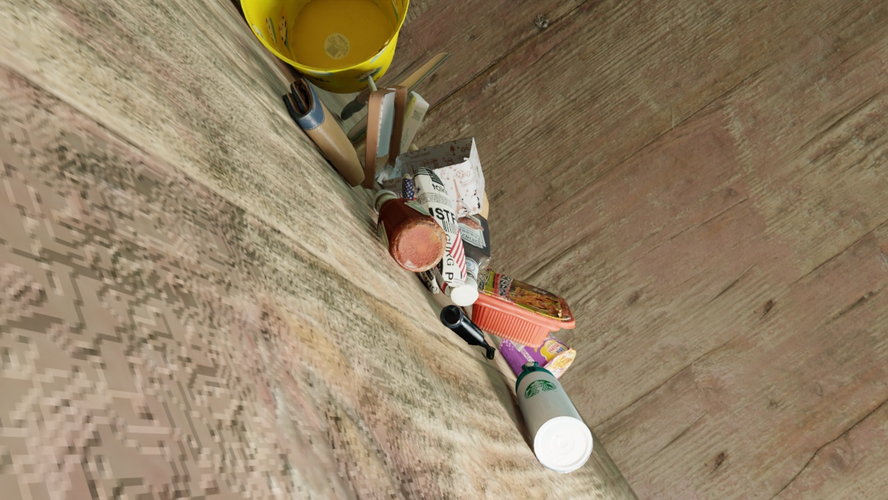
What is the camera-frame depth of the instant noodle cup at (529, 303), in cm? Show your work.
Opposite edges: (478, 286), (575, 326)
Real span across the view ≈ 17.3 cm
Span in pixels = √((575 - 478)² + (326 - 286)²) = 105 px
Focal length ≈ 640 px
Distance from the camera = focal length × real span / span in pixels = 640 × 17.3 / 105 = 105.4 cm
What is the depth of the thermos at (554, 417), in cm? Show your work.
Opposite edges: (521, 367), (583, 465)
Real span across the view ≈ 14.9 cm
Span in pixels = √((583 - 521)² + (465 - 367)²) = 116 px
Distance from the camera = focal length × real span / span in pixels = 640 × 14.9 / 116 = 82.2 cm
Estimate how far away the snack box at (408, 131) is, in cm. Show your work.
Opposite edges: (417, 93), (383, 183)
Real span across the view ≈ 16.8 cm
Span in pixels = √((417 - 383)² + (183 - 93)²) = 96 px
Distance from the camera = focal length × real span / span in pixels = 640 × 16.8 / 96 = 112.0 cm
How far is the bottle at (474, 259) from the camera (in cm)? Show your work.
Opposite edges: (479, 214), (462, 307)
Real span across the view ≈ 13.2 cm
Span in pixels = √((479 - 462)² + (307 - 214)²) = 95 px
Distance from the camera = focal length × real span / span in pixels = 640 × 13.2 / 95 = 88.9 cm
